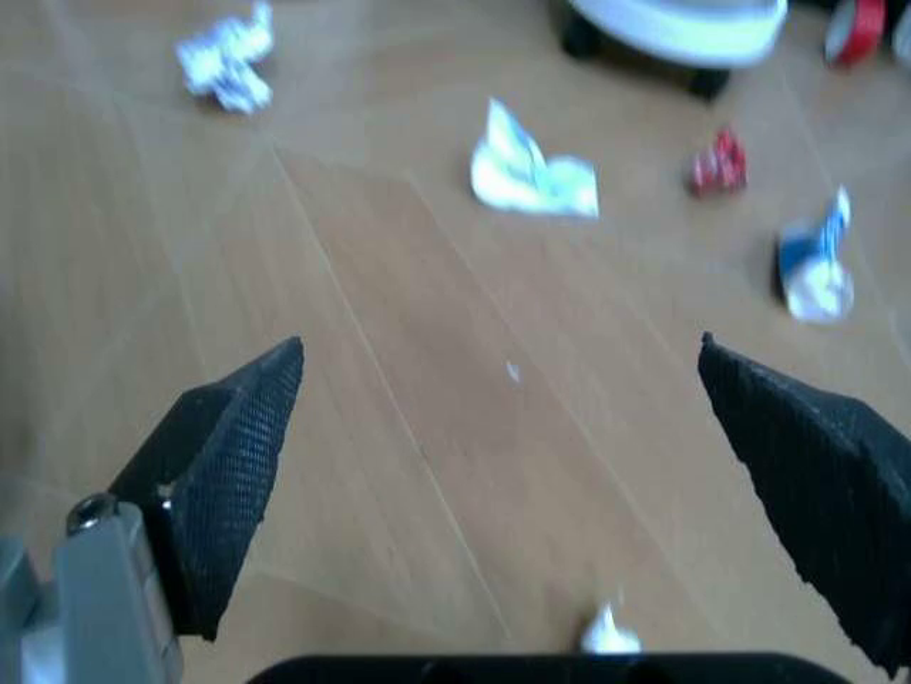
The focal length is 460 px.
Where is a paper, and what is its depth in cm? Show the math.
Pixel: (514, 178)
Edge pixels: (475, 147), (596, 185)
Apparent size = sqrt((596 - 475)^2 + (185 - 147)^2) = 127 px
Physical size: about 16.2 cm
Depth = focal length * physical size / apparent size = 460 * 16.2 / 127 = 58.7 cm
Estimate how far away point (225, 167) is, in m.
0.58
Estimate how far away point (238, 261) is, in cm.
49.7
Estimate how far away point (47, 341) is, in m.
0.42
